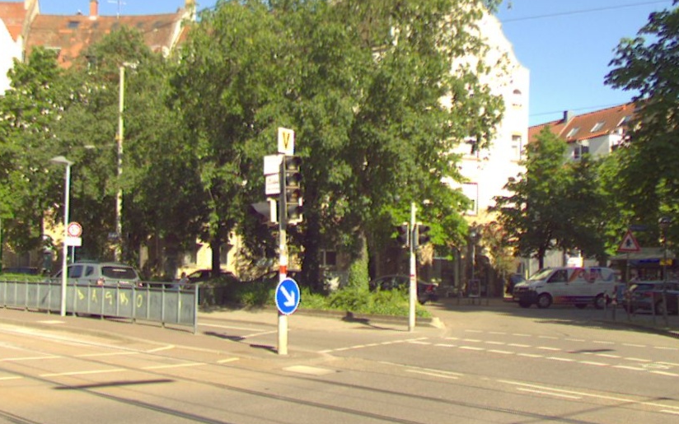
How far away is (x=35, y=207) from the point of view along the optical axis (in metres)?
40.6

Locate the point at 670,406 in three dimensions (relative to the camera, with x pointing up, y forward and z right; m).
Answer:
(-2.27, 10.13, 3.92)

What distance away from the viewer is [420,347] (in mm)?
18450

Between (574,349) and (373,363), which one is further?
(574,349)

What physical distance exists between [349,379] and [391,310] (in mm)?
13233

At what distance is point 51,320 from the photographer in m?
22.3

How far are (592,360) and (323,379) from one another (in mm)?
6863

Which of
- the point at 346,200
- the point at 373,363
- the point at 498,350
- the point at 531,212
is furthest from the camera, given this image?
the point at 531,212

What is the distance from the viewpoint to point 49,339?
1741 cm

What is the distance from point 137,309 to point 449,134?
1110cm

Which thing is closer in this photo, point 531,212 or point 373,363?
point 373,363

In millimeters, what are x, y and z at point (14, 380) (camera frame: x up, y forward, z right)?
(-2276, 10973, -4510)

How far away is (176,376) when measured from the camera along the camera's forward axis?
12.0 m

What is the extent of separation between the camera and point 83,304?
67.5ft

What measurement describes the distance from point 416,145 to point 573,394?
46.2ft

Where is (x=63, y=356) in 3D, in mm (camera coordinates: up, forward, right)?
(-2542, 14510, -5028)

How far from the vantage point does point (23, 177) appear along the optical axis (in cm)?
4007

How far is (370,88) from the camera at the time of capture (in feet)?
80.5

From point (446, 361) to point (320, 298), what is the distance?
1557 centimetres

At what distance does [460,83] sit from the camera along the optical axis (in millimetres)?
28099

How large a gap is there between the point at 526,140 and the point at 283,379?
4765cm

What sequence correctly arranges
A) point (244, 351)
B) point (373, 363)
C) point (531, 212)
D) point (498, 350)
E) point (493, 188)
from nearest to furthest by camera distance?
1. point (373, 363)
2. point (244, 351)
3. point (498, 350)
4. point (531, 212)
5. point (493, 188)

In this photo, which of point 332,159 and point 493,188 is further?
point 493,188
